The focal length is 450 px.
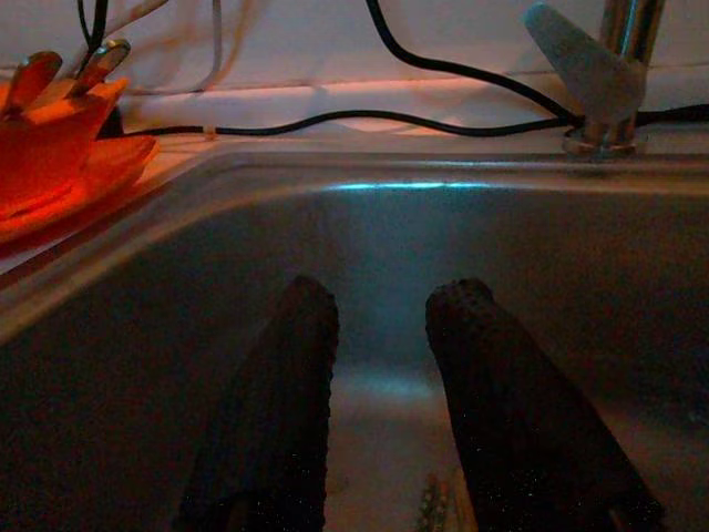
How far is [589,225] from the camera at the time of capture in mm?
233

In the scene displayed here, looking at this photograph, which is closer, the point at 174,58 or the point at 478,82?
the point at 478,82

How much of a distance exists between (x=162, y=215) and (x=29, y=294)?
0.078m

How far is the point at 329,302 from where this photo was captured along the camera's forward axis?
0.092 m

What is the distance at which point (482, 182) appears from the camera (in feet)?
0.811

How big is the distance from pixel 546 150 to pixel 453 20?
110 millimetres

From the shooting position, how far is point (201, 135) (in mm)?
383

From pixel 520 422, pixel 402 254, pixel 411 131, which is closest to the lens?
pixel 520 422

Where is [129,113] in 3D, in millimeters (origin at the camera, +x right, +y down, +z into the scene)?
(-207, -131, 403)

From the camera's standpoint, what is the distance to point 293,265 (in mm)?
272

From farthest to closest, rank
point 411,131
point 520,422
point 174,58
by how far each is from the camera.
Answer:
1. point 174,58
2. point 411,131
3. point 520,422

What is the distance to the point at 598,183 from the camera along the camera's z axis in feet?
0.753

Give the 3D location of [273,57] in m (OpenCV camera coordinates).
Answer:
(-0.065, -0.160, 0.352)

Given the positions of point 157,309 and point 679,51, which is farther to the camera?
point 679,51

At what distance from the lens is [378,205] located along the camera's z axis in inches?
10.37

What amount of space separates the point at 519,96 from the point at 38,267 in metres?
0.295

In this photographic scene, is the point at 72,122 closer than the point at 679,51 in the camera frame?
Yes

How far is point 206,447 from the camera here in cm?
6.2

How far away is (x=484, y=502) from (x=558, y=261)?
20.3cm

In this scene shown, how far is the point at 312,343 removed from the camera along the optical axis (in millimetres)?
76

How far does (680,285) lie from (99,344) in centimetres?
29.0

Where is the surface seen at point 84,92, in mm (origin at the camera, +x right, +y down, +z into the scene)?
(-139, -84, 225)

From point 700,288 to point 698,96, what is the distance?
12.7 cm
